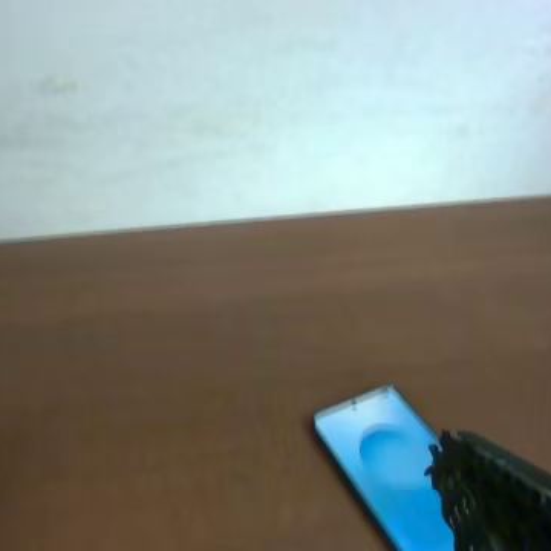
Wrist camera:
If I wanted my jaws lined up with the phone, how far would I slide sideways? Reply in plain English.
Should be 11.5cm right.

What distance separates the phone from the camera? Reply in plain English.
About 35.3cm from the camera.

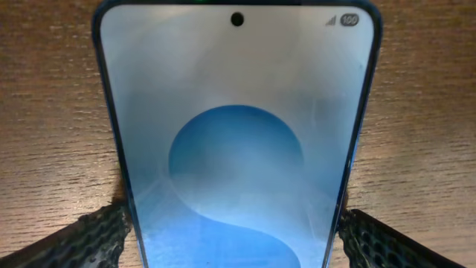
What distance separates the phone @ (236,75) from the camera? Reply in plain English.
About 6.7cm from the camera.

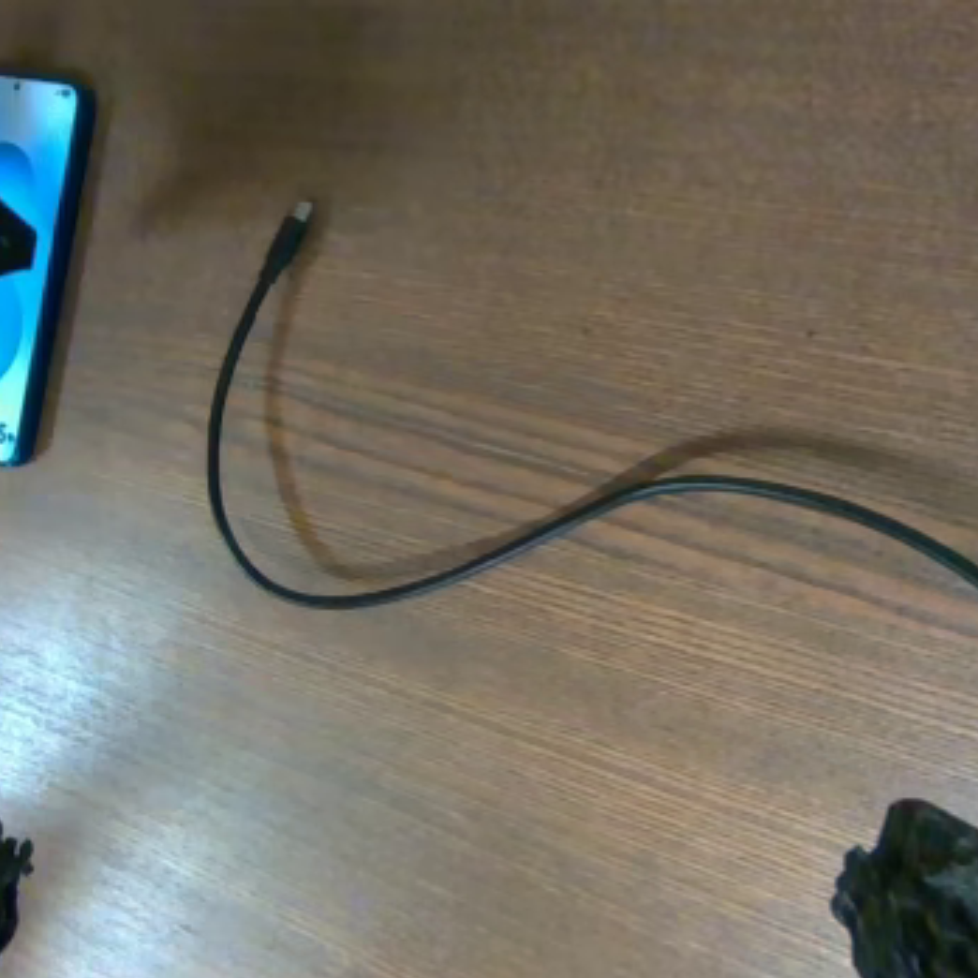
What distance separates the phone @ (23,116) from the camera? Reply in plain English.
About 37.3cm from the camera.

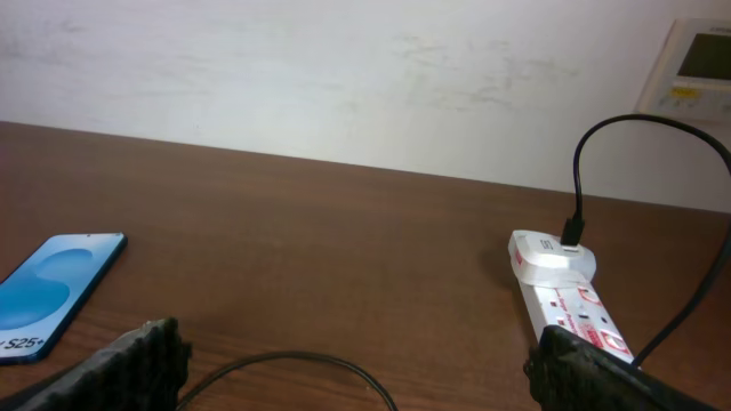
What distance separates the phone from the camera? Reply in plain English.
About 32.0cm from the camera.

